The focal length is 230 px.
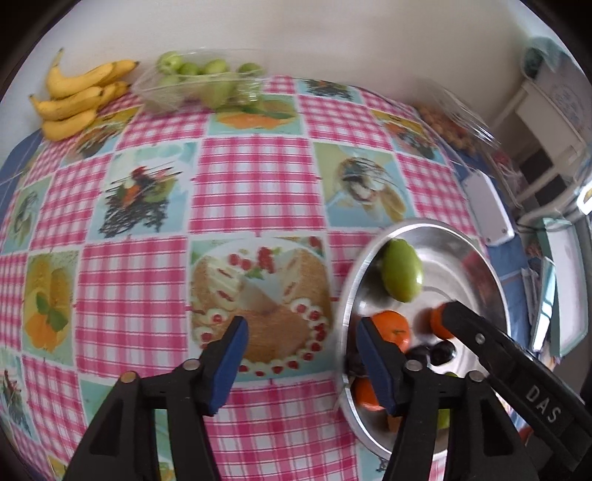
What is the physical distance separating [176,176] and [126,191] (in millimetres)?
59

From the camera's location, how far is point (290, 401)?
146mm

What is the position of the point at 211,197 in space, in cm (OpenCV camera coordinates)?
(-8.0, -5.8, 19.1)

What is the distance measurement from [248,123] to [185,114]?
0.295 ft

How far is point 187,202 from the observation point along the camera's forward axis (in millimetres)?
184

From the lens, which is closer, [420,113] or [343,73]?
[343,73]

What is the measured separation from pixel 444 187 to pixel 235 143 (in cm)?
28.6

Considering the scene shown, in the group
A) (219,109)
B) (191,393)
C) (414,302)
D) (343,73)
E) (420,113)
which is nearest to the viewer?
(191,393)

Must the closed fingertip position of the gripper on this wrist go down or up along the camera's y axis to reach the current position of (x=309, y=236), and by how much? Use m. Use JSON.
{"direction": "up", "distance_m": 0.056}

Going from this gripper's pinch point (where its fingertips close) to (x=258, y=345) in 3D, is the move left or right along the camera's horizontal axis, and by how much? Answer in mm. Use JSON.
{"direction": "left", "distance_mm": 30}

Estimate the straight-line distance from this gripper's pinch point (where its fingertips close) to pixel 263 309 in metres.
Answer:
0.046

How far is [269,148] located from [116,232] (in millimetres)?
180

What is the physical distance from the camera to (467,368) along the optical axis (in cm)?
18.0

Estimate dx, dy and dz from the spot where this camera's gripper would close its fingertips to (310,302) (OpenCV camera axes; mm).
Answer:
(8, -2, 46)

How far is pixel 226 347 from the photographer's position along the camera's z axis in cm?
8.8

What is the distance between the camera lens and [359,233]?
208 mm

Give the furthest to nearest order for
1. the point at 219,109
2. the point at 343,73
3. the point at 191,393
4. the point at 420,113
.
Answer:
the point at 420,113 > the point at 343,73 > the point at 219,109 > the point at 191,393

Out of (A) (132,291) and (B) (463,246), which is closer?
(A) (132,291)

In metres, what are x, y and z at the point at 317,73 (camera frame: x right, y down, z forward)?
(0.031, -0.333, 0.301)

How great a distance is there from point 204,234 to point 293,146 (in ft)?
0.456

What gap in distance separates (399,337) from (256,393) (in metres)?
0.110

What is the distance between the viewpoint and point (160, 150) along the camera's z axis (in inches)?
7.69

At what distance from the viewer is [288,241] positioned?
19.0cm

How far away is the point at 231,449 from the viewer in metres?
0.122

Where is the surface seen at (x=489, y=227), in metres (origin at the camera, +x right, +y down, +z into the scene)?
(0.278, -0.049, 0.245)

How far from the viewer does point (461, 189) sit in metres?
0.282

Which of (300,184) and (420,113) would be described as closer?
(300,184)
